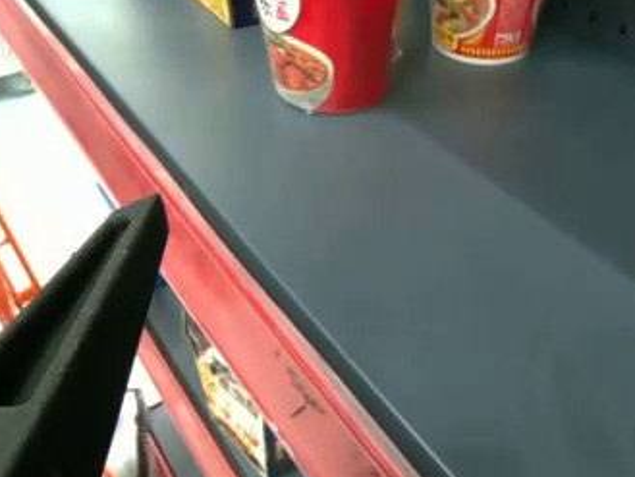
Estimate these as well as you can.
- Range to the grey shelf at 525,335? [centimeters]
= 25.8
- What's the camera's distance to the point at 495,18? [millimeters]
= 405
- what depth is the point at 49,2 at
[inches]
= 20.0
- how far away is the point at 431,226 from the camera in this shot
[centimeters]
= 30.6
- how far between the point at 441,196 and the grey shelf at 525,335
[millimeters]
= 92
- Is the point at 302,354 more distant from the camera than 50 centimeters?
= No.
